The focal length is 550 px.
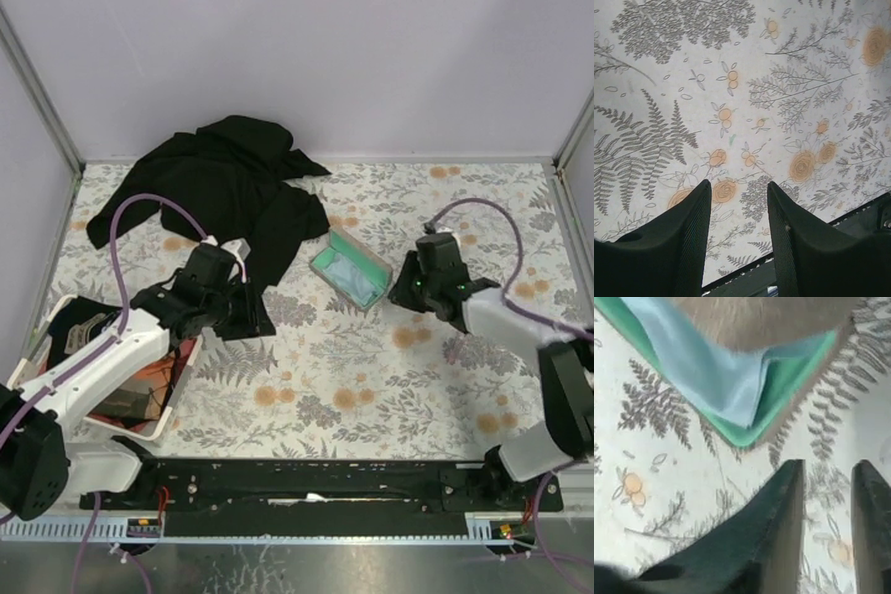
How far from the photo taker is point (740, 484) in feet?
0.772

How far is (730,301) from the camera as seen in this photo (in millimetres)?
121

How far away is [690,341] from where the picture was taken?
0.205 metres

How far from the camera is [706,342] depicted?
0.204 m

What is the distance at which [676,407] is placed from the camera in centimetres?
24.3

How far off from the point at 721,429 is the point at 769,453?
2.4 cm

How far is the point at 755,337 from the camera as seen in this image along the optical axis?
4.89 inches

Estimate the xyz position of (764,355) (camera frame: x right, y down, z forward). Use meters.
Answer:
(0.008, -0.031, 0.186)

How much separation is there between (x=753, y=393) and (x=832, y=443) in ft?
0.123

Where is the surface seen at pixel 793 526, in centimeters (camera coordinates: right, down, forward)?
(1.0, 1.6, 11.0)

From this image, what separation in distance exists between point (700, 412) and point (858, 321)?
0.081 meters

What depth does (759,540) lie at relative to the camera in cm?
9.2

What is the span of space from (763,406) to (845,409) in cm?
3.1

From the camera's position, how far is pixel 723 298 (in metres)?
0.121

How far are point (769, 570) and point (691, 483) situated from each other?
173 mm

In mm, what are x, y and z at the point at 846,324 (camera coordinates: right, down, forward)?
(38, -44, 193)

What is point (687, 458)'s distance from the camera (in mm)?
248
